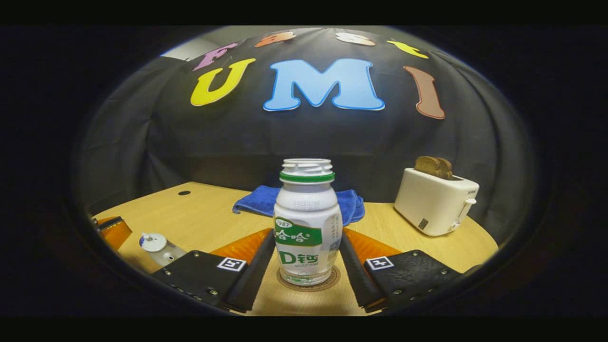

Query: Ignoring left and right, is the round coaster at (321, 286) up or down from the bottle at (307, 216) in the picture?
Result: Down.
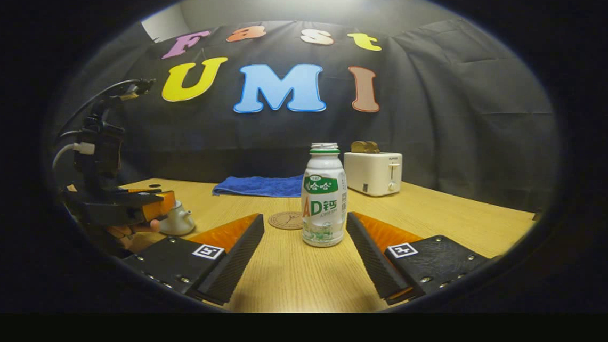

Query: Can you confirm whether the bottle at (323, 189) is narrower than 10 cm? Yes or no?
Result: Yes.
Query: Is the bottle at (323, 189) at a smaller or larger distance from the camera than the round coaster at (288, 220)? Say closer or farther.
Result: Closer.
